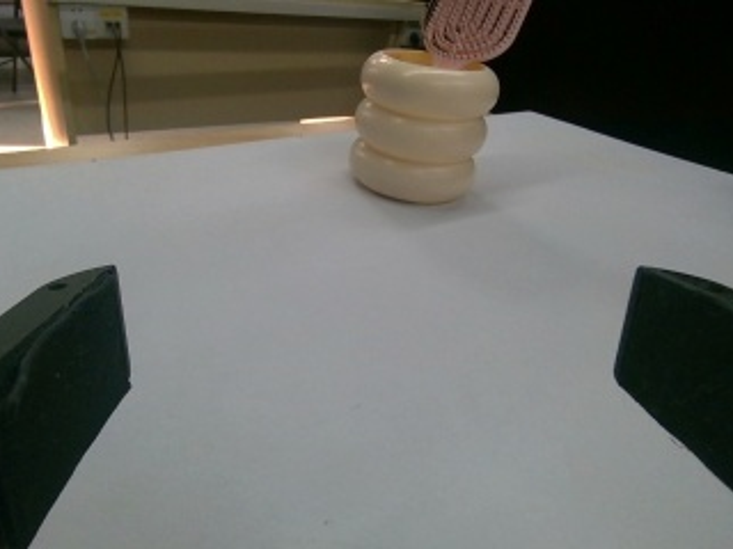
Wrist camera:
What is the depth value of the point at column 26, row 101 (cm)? Roughly 256.1 cm.
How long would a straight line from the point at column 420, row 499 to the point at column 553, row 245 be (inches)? It comes to 9.7 in.
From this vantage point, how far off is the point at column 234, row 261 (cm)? 28.9 cm.
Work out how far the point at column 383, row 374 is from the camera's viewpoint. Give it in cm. 22.8 cm.
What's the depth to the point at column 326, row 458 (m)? It's about 0.184 m away.
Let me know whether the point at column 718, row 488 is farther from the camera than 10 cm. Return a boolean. true
